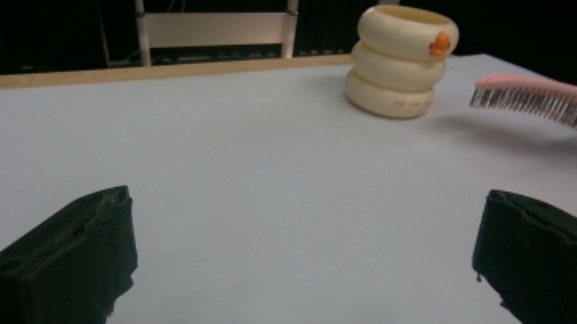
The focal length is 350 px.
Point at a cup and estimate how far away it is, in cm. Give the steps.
Pixel: (409, 35)
Endpoints: (351, 50), (443, 72)
Span in the image = sqrt((443 - 351)^2 + (72 - 50)^2) = 95 px
Actual span ≈ 9.9 cm
Distance = focal length * actual span / span in the image = 350 * 9.9 / 95 = 36.5 cm
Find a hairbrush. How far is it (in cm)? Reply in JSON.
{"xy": [552, 99], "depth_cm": 32.8}
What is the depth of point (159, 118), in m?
0.34
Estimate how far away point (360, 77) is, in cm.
38.4
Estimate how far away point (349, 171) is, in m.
0.30
